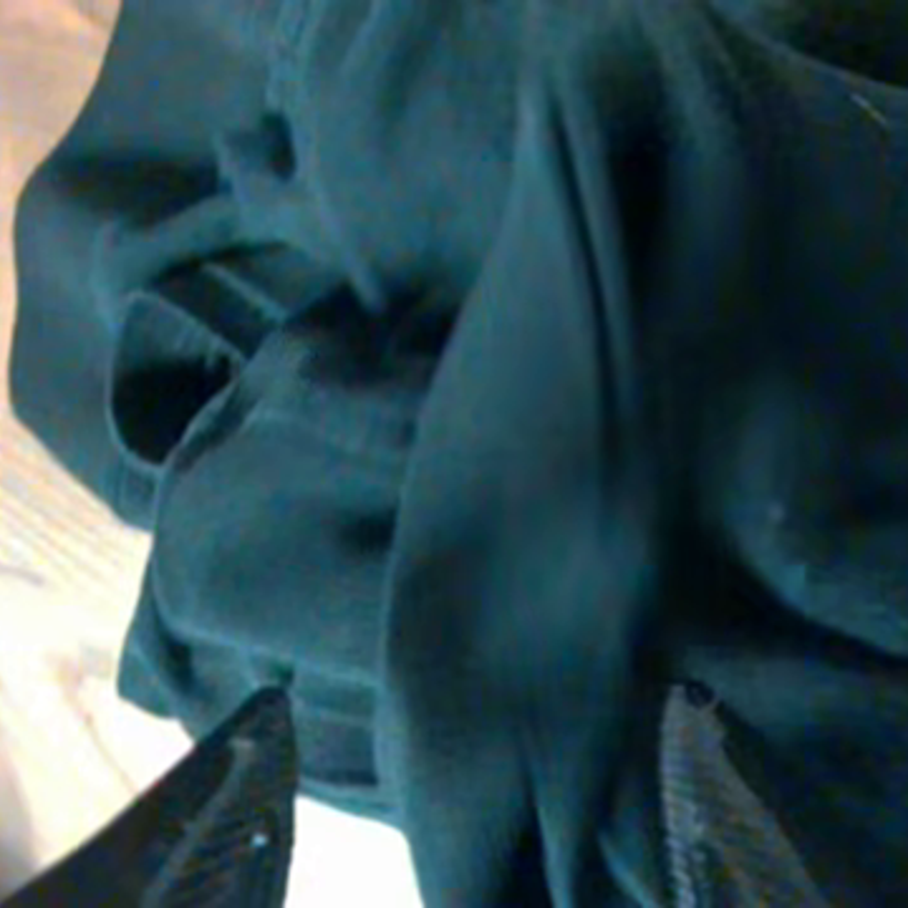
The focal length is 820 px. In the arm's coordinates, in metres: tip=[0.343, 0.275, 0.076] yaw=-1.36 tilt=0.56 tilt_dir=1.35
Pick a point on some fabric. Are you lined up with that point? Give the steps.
Fabric: at (629, 344)
Spot straight below the gripper: (619, 610)
Gap right in the picture: about -0.002 m
Gap up in the picture: about 0.044 m
Picture right, in the arm's axes = (cos(yaw), sin(yaw)) = (cos(-1.36), sin(-1.36)) = (0.209, -0.978)
Picture up, in the arm's axes = (-sin(yaw), cos(yaw)) = (0.978, 0.209)
Move = gap right * picture right + gap up * picture up = -0.002 * (0.209, -0.978) + 0.044 * (0.978, 0.209) = (0.043, 0.011) m
Goal = tip + move = (0.343, 0.275) + (0.043, 0.011) = (0.386, 0.286) m
Length of the move = sqrt(0.043^2 + 0.011^2) = 0.044 m
Lined up (within 0.02 m)? 0.044 >= 0.02, so no
